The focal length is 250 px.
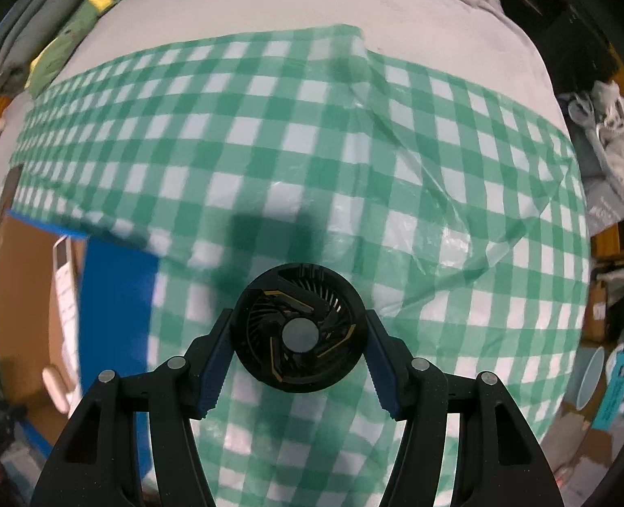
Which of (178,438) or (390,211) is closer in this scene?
(178,438)

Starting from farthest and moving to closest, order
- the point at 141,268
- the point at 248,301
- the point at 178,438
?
1. the point at 141,268
2. the point at 248,301
3. the point at 178,438

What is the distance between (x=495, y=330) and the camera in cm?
24.0

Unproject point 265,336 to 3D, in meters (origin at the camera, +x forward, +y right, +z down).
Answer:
(0.103, -0.020, 0.036)

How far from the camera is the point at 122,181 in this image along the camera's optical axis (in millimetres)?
268

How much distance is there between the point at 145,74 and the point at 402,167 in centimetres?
45.9

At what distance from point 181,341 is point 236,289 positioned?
0.315 feet

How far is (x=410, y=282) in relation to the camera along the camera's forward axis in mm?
250

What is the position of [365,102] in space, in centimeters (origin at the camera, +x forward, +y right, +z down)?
(27.0, 6.9, -18.8)

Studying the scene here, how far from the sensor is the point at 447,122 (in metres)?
0.274

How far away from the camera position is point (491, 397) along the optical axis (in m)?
0.056

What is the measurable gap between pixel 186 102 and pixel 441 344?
0.455m

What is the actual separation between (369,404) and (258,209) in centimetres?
24.5

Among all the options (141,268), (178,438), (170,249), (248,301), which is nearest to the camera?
(178,438)

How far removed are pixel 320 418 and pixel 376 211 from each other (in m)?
0.235

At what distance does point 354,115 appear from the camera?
26.9cm

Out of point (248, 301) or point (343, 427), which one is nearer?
point (248, 301)

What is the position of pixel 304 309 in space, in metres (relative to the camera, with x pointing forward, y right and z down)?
(0.105, -0.003, 0.024)

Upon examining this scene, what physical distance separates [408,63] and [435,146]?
0.160 metres

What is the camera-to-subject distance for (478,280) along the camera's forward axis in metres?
0.249

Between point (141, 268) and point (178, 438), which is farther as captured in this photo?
point (141, 268)

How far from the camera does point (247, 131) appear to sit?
274 millimetres

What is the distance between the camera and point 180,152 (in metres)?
0.271
